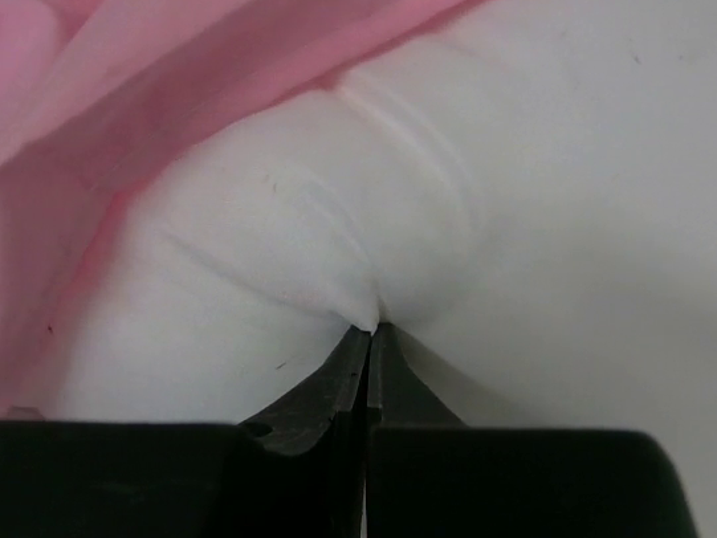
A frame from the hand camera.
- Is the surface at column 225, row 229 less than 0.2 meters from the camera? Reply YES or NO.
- YES
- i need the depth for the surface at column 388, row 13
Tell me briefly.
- Roughly 0.151 meters from the viewpoint.
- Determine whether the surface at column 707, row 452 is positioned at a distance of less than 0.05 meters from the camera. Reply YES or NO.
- NO
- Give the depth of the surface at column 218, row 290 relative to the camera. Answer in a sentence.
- That's 0.159 meters.
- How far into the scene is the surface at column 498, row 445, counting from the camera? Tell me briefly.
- Roughly 0.034 meters.
